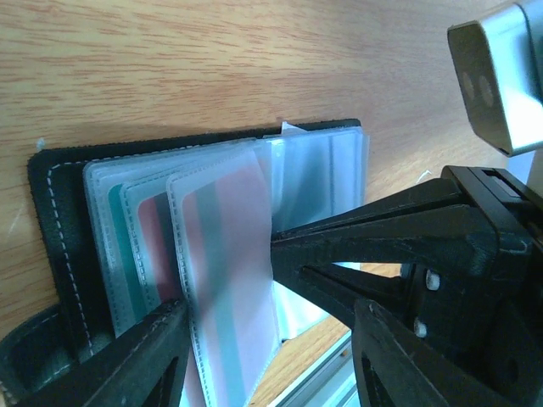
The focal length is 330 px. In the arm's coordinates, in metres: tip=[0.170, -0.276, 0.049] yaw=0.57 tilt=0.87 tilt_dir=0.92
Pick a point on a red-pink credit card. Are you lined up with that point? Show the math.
Red-pink credit card: pixel (234, 229)
Spot straight below the gripper: (221, 294)
Gap right in the image ≈ 0.009 m
Gap up in the image ≈ 0.020 m
Image right, in the arm's axes = (cos(yaw), sin(yaw)) = (cos(0.57), sin(0.57)) = (0.842, 0.540)
Image up, in the arm's axes = (-sin(yaw), cos(yaw)) = (-0.540, 0.842)
Move = gap right × image right + gap up × image up = 0.009 × (0.842, 0.540) + 0.020 × (-0.540, 0.842) = (-0.003, 0.022) m
Goal = tip + move = (0.170, -0.276) + (-0.003, 0.022) = (0.167, -0.254) m
Length of the move = √((-0.003)² + 0.022²) = 0.022 m
Lined up (within 0.02 m)? 0.022 ≥ 0.02, so no
